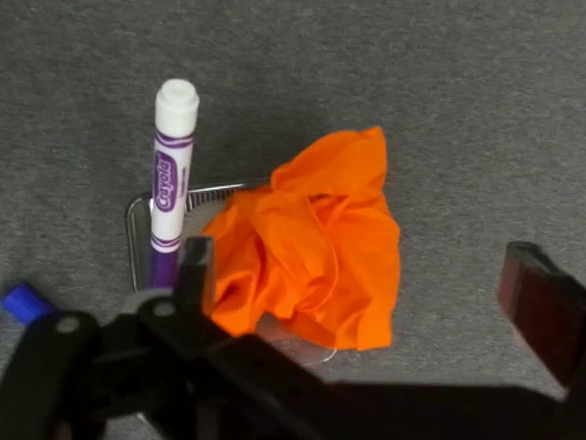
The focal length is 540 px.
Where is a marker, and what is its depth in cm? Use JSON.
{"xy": [176, 98], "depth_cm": 19.0}
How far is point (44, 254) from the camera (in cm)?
31.5
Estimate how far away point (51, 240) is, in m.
0.315
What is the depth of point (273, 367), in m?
0.090
